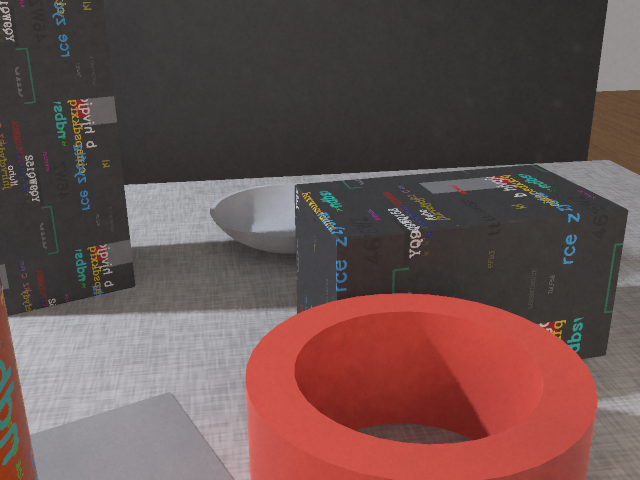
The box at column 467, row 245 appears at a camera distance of 11.2in.
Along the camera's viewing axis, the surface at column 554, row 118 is 26.5in out.
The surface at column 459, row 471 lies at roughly 7.0in from the camera.
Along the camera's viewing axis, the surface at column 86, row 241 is 14.7in out.
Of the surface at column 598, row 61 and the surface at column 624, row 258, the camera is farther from the surface at column 598, row 61.
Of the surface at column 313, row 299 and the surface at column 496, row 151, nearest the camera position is the surface at column 313, row 299.
